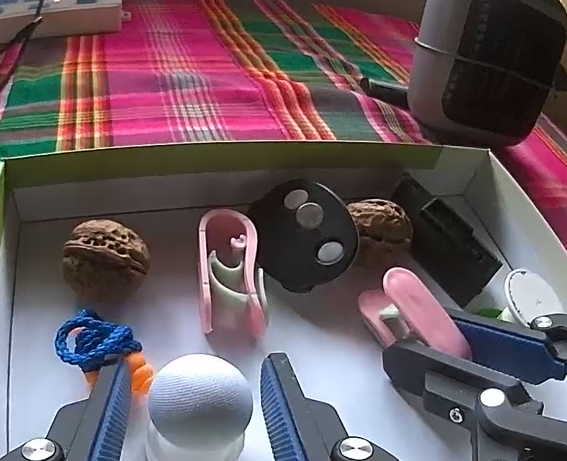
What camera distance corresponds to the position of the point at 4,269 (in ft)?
0.415

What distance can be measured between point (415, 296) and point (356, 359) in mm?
32

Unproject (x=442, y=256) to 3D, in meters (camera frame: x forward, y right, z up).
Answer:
(0.186, 0.072, -0.011)

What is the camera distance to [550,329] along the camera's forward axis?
0.136 meters

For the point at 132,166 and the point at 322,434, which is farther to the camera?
the point at 132,166

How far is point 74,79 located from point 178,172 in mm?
143

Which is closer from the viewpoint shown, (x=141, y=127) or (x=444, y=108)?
(x=141, y=127)

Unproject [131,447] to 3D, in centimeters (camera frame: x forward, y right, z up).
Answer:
(11.4, -4.4, -6.6)

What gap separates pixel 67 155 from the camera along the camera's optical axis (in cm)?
14.7

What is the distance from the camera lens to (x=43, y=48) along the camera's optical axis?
0.278 metres

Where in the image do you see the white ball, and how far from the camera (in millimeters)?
(200, 398), 93 millimeters

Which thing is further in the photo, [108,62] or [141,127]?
[108,62]

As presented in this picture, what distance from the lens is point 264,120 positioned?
255 mm

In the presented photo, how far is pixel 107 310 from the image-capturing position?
0.468 feet

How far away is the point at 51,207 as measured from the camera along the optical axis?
0.516ft

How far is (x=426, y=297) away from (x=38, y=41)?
1.089 feet

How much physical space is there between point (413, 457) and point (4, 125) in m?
0.258

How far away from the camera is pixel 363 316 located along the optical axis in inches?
6.59
